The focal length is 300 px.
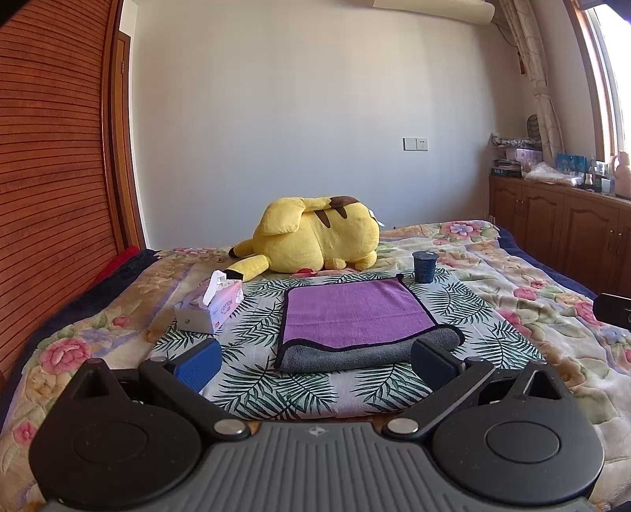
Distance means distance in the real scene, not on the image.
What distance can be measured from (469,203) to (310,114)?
123.4 centimetres

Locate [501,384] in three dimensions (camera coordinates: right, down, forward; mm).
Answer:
(60, 37, 78)

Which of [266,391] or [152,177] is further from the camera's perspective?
[152,177]

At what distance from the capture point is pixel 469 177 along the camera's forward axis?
69.36 inches

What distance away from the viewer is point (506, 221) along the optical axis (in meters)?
1.64

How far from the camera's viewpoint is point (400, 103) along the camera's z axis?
1602 millimetres

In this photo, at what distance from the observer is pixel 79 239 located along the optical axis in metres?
0.66

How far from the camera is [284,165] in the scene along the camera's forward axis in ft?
5.68

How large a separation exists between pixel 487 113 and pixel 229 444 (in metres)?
2.28

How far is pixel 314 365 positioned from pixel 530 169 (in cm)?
178.0

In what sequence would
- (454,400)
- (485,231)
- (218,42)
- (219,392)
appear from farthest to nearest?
1. (218,42)
2. (485,231)
3. (219,392)
4. (454,400)

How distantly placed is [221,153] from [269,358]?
1.62m

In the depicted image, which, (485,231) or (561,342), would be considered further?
(485,231)

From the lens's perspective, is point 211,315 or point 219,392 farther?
point 211,315

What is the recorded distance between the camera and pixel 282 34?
4.636 feet

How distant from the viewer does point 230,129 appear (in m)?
1.63

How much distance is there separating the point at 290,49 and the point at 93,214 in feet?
5.04

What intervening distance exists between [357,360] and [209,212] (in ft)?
5.56

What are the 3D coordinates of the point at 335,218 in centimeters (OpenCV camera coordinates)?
(4.7, -16.1, 85.6)

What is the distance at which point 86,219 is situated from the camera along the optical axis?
688mm

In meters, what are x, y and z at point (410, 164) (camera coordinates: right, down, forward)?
(0.591, -0.704, 1.742)

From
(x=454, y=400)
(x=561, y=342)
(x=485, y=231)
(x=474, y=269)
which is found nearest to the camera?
(x=454, y=400)

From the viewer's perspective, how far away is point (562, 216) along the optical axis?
108.9 centimetres
